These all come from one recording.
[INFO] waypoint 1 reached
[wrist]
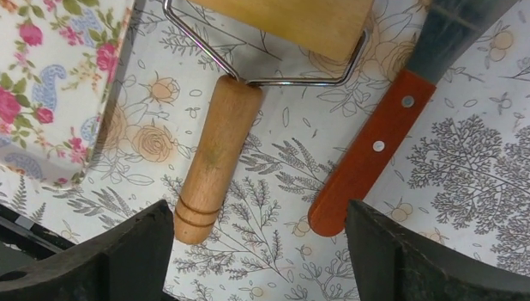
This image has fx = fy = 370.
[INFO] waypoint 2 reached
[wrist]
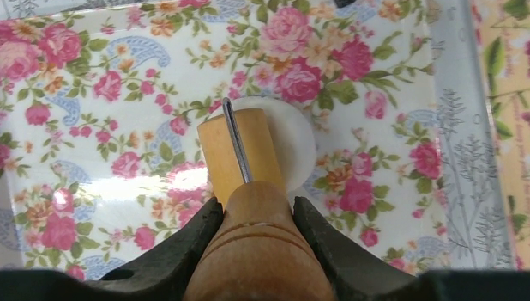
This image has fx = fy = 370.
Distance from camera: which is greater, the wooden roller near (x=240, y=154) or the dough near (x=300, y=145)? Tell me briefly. The dough is deeper.
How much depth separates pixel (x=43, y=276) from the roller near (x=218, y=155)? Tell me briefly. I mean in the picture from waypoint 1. By about 0.152m.
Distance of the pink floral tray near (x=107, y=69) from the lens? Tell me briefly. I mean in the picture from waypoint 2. 0.241m or so.
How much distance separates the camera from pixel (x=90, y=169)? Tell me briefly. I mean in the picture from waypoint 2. Its depth is about 0.245m.
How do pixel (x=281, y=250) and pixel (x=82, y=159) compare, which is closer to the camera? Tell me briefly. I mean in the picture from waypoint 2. The nearer one is pixel (x=281, y=250).
